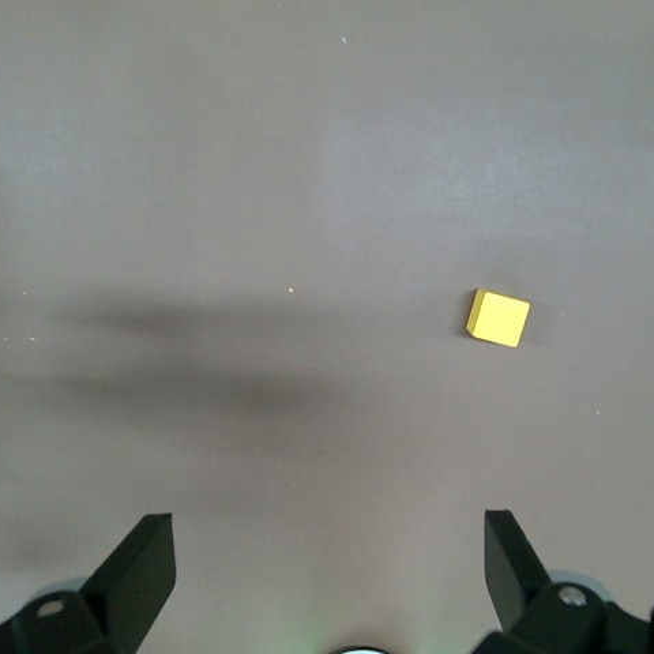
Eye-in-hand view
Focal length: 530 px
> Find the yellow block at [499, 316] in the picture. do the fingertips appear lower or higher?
lower
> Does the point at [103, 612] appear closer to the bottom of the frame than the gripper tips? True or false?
true
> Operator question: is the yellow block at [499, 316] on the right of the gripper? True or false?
true
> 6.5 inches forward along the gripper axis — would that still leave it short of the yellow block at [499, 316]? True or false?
true
